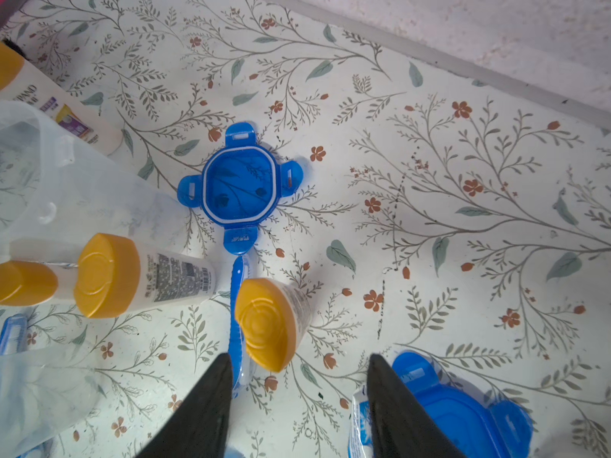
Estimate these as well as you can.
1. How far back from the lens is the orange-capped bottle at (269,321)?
Approx. 4.6 inches
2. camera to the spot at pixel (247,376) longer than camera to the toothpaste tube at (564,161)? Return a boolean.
Toothpaste tube not found
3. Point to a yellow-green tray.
Can't see any yellow-green tray
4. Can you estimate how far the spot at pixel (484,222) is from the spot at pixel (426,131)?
Approx. 3.8 inches
